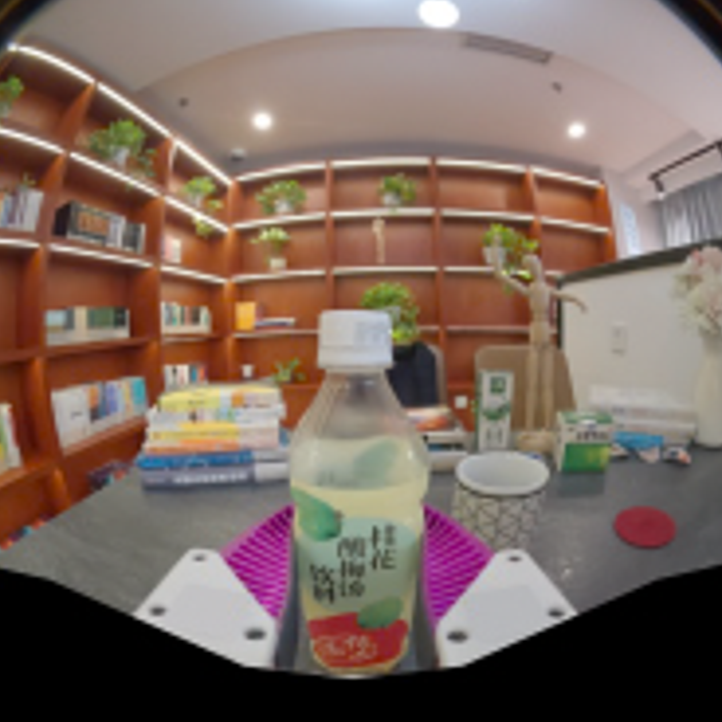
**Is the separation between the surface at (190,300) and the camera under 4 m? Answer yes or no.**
yes

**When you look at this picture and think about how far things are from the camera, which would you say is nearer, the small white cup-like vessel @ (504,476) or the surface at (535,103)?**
the small white cup-like vessel @ (504,476)

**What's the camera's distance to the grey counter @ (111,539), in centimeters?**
approx. 25.0 cm

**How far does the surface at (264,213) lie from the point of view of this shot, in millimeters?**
approx. 2584 mm

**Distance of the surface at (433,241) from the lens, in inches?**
approx. 96.8 in

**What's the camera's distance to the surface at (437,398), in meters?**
approx. 1.052 m

